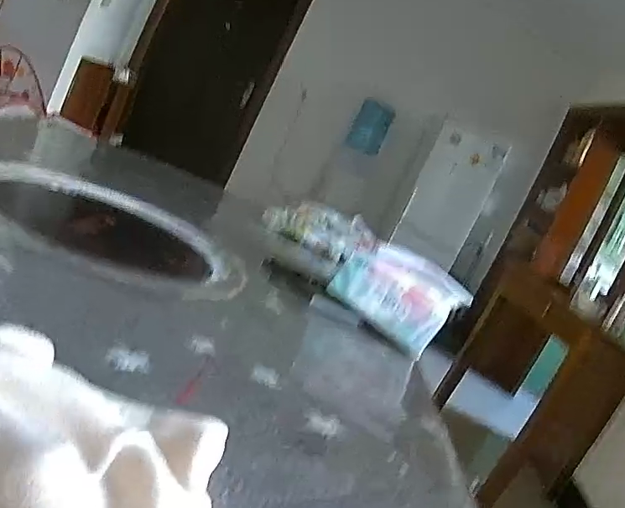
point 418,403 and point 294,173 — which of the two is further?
point 294,173

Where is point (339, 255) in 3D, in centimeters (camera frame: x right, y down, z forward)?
(4.2, 0.1, 99.0)

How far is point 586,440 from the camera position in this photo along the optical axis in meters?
2.47

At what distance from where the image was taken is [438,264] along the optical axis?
4.21 meters

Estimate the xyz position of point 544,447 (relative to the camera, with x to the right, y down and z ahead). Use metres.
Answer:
(1.144, 0.856, 2.748)

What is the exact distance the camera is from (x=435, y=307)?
2.071 feet

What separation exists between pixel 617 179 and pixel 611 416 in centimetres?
207.5

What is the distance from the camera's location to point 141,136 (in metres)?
4.65

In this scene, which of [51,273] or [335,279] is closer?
[51,273]

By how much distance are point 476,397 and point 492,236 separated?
1455mm

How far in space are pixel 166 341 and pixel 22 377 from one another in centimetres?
16.3

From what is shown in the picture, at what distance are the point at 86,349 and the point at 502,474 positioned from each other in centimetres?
165.5

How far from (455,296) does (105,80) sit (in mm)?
3849

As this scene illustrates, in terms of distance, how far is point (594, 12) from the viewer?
3933mm

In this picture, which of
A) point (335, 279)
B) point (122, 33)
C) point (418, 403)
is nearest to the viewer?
point (418, 403)

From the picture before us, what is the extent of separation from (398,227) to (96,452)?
13.267 feet

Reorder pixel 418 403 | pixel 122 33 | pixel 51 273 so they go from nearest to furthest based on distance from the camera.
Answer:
1. pixel 51 273
2. pixel 418 403
3. pixel 122 33

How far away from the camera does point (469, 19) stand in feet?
14.33

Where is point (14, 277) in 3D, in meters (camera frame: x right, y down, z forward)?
(-0.181, 0.010, 0.353)

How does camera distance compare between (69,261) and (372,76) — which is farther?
(372,76)

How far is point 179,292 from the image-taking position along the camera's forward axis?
1.563ft

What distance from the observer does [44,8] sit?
3.50 meters

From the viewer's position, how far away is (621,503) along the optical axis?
81.39 inches
